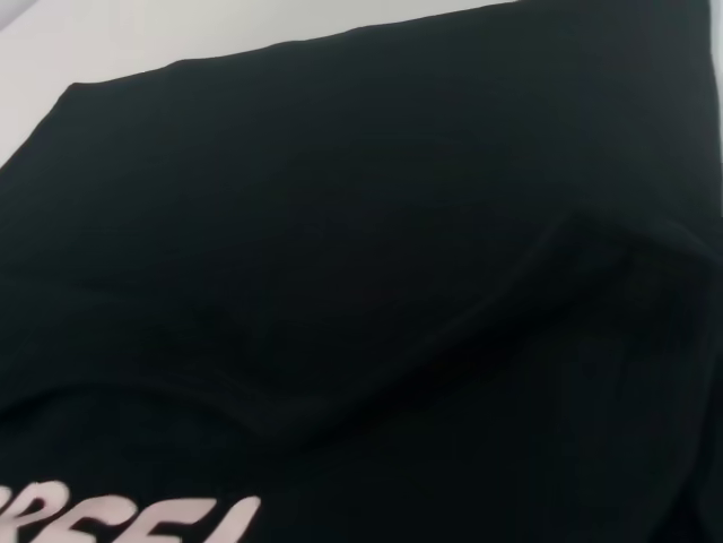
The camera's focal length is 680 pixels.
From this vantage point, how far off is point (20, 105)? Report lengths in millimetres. 674 millimetres
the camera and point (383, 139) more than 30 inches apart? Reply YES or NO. NO
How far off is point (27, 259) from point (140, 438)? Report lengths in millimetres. 203 millimetres
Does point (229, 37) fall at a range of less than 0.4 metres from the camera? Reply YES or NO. NO
